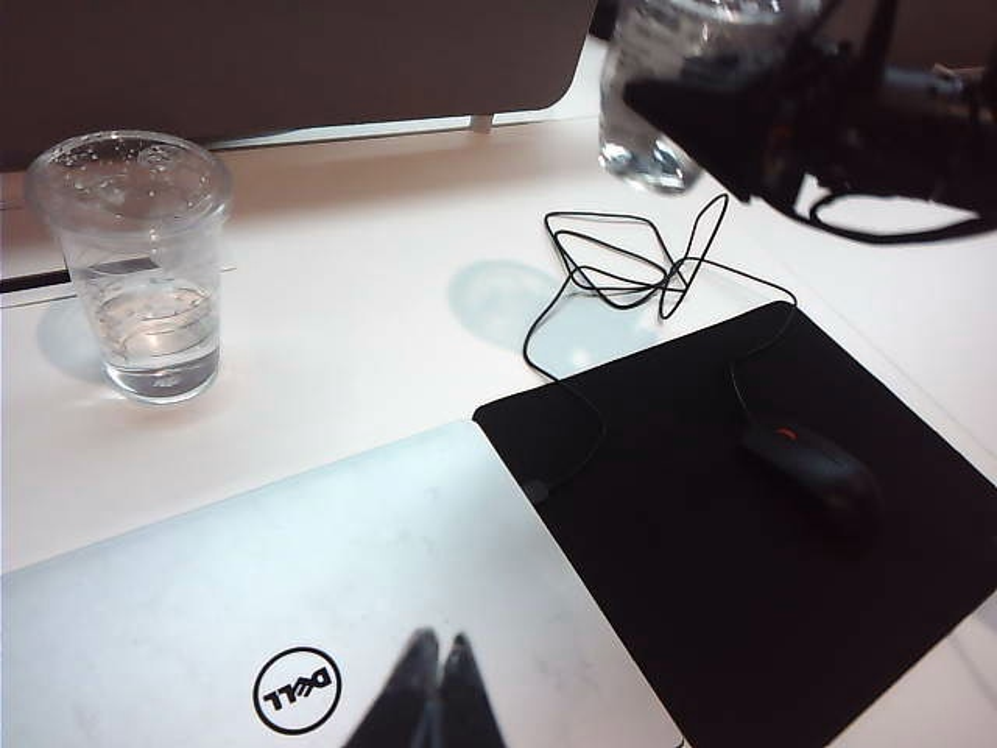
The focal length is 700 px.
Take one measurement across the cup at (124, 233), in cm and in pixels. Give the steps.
True size ≈ 15.3 cm
Edges: (113, 384), (132, 131)
Size in pixels = √((132 − 113)² + (384 − 131)²) = 254 px
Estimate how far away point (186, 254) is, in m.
0.370
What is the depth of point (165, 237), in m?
0.352
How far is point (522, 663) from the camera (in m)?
0.374
